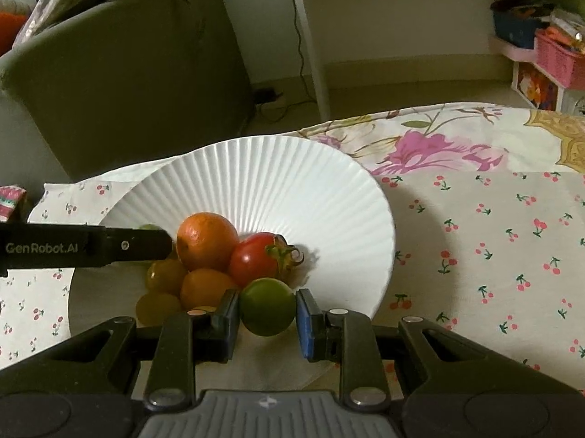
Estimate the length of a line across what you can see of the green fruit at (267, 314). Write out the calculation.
True size ≈ 2.5 cm
Endpoints: (267, 277), (267, 336)
Apparent size = 336 - 277 = 59 px
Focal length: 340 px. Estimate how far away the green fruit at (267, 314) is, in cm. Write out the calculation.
Depth = focal length · true size / apparent size = 340 · 2.5 / 59 = 14.4 cm
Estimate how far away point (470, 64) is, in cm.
96.0
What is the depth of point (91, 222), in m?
0.326
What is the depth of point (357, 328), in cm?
9.0
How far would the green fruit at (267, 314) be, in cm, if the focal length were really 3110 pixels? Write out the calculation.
Depth = focal length · true size / apparent size = 3110 · 2.5 / 59 = 131.8 cm
